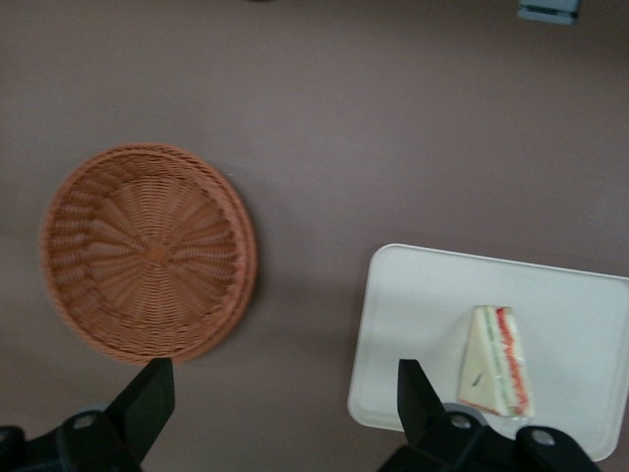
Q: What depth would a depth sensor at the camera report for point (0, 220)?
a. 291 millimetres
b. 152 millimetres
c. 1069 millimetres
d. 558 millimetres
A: d
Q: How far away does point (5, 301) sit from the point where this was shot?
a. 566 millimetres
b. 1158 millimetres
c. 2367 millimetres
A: a
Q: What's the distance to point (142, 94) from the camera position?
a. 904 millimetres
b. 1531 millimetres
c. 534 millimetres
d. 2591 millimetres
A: c
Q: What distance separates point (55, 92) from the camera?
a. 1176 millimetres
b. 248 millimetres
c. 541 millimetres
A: c
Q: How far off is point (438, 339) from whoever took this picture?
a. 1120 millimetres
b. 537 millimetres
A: b
